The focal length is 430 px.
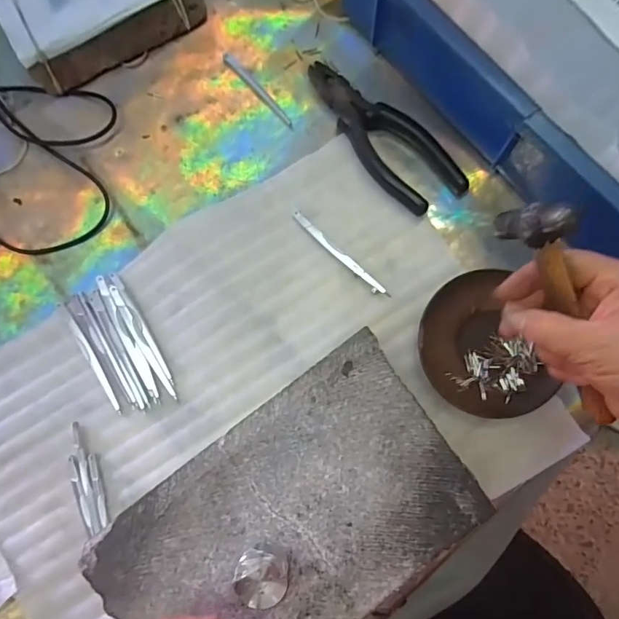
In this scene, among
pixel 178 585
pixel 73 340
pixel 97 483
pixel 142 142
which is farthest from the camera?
pixel 142 142

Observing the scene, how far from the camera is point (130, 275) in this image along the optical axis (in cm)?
37.2

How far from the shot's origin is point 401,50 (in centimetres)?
41.4

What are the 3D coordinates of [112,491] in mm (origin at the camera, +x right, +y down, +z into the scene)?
(-158, 148, 331)

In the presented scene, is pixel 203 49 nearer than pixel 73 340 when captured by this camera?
No

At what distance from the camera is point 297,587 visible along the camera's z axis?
25.9cm

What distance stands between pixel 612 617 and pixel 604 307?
0.882 meters

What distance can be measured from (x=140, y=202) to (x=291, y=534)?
299mm

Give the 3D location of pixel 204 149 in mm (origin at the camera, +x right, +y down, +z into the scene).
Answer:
(-91, -134, 407)

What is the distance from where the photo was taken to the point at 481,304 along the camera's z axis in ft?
1.164

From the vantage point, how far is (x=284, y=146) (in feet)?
1.337

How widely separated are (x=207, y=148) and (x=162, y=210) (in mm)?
68

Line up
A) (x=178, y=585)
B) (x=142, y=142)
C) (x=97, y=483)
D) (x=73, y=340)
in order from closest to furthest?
(x=178, y=585), (x=97, y=483), (x=73, y=340), (x=142, y=142)

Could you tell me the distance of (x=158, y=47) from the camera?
1.436ft

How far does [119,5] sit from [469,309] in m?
0.380

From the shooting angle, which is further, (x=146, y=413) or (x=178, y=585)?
(x=146, y=413)

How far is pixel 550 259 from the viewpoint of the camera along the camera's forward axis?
26.4 cm

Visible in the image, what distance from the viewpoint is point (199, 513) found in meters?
0.272

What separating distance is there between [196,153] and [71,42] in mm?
125

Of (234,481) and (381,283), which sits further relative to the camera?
(381,283)

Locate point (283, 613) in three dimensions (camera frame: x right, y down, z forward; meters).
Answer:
(-0.017, 0.198, 0.254)

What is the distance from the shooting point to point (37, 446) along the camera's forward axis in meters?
0.340

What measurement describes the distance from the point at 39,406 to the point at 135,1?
1.122 feet
